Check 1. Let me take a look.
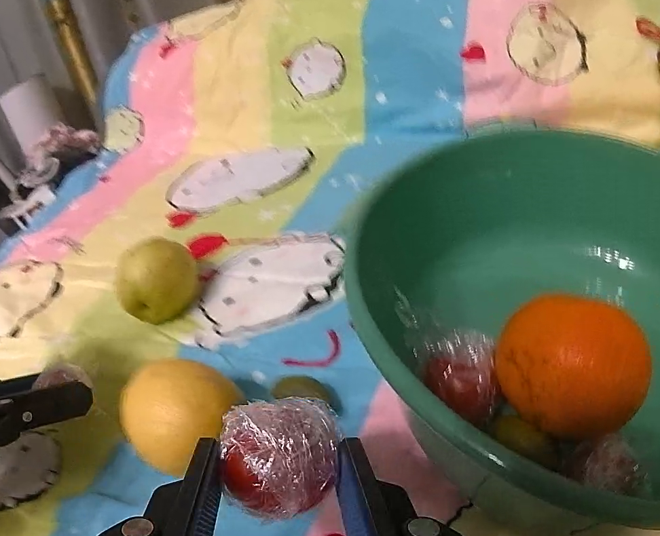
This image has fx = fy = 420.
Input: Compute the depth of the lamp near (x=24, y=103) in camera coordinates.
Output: About 88.5cm.
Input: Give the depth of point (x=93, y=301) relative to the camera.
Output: 30.5cm or so.
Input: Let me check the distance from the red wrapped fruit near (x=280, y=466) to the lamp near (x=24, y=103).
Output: Estimated: 126.1cm.
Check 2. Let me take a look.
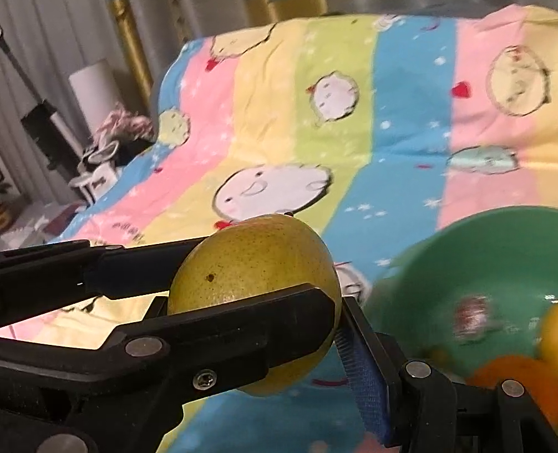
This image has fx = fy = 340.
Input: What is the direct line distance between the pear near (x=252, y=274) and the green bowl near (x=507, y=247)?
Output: I'd say 21.2cm.
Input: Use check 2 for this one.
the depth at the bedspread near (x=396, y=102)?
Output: Roughly 44.4cm.
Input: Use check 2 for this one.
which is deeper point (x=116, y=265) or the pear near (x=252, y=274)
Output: Farther: point (x=116, y=265)
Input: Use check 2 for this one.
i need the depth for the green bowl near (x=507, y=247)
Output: Somewhere near 20.9cm.
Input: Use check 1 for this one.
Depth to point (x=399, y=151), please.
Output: I'd say 42.5cm.
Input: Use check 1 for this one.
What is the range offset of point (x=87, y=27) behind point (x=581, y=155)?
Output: Something like 62.7cm.
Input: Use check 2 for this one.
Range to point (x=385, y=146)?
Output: I'd say 48.0cm.
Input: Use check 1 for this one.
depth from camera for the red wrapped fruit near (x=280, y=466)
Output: Somewhere near 10.4cm.
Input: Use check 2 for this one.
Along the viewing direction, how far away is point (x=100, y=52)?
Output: The depth is 109.7cm.
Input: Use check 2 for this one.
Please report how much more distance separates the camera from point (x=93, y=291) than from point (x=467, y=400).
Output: Roughly 4.5cm farther from the camera.
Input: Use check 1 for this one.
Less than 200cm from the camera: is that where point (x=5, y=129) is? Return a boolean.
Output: true
